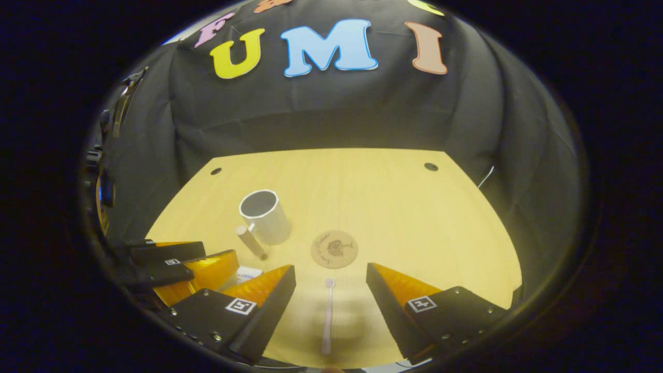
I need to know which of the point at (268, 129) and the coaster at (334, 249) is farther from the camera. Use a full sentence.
In terms of distance to the camera, between the point at (268, 129) and the coaster at (334, 249) the larger belongs to the point at (268, 129).
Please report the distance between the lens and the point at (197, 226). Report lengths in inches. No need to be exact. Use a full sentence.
The point at (197, 226) lies at roughly 14 inches from the camera.
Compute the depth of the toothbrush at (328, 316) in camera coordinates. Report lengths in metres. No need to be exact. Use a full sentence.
Along the camera's viewing axis, the toothbrush at (328, 316) is 0.20 metres out.
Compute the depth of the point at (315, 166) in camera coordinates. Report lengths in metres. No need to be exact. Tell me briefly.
The depth of the point at (315, 166) is 0.60 metres.
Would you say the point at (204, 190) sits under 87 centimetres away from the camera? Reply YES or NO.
YES.
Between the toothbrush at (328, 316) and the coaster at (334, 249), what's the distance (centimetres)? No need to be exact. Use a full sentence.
The toothbrush at (328, 316) and the coaster at (334, 249) are 15 centimetres apart.
